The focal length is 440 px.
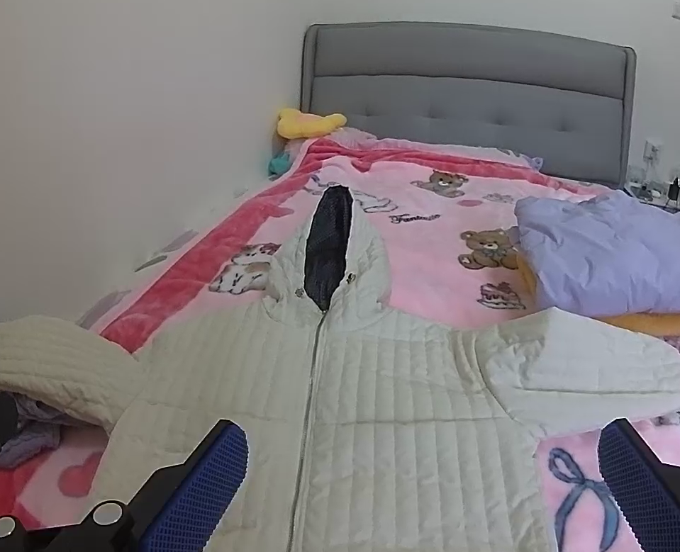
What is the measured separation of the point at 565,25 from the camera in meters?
1.59

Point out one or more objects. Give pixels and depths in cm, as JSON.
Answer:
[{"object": "cream quilted hooded jacket", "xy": [354, 444], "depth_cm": 48.3}, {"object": "folded lilac garment", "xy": [638, 267], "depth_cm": 59.4}]

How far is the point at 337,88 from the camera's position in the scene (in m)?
1.94

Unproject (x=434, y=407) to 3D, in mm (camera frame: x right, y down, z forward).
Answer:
(114, 164, 516)

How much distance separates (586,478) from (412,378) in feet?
0.88

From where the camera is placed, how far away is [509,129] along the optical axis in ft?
5.66

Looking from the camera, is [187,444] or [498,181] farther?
[498,181]

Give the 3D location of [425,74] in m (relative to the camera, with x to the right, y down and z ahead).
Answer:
(0.349, -0.917, 1.801)

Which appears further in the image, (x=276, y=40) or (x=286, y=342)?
(x=276, y=40)

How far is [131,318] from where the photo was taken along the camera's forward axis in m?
0.80

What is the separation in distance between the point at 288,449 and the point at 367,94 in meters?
1.75

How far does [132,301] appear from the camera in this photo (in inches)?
34.01

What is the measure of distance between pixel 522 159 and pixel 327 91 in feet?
3.15

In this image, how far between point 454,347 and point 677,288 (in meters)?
0.40

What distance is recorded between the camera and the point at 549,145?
168.5cm

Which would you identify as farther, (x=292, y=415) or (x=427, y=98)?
(x=427, y=98)

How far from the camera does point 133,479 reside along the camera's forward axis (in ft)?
1.43

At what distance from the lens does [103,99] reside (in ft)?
2.93
